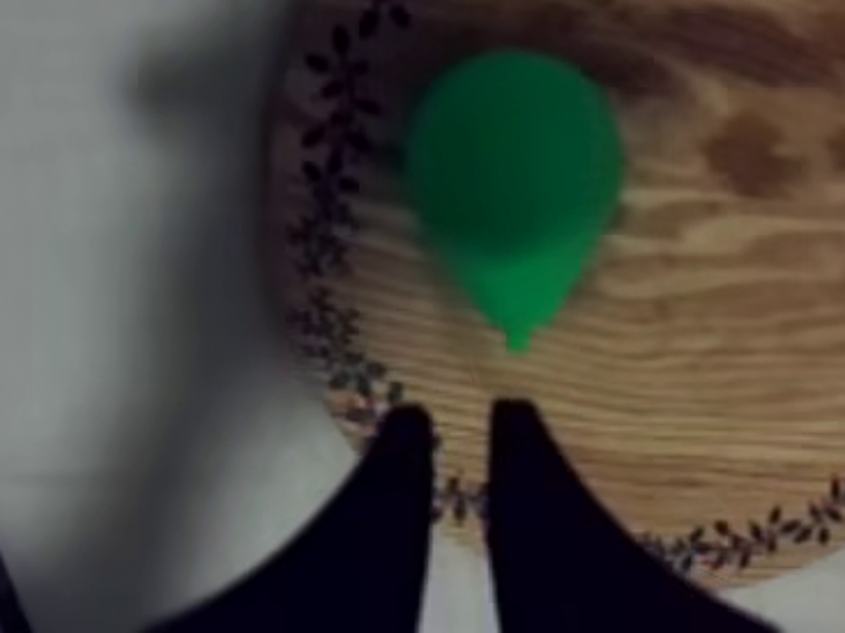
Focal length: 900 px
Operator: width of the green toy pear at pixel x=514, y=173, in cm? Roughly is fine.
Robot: 6cm
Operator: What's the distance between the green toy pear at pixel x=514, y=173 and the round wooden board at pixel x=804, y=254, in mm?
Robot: 128mm
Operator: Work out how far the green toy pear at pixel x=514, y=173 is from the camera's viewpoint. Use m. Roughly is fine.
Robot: 0.23m
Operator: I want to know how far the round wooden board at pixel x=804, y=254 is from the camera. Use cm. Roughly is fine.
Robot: 30cm
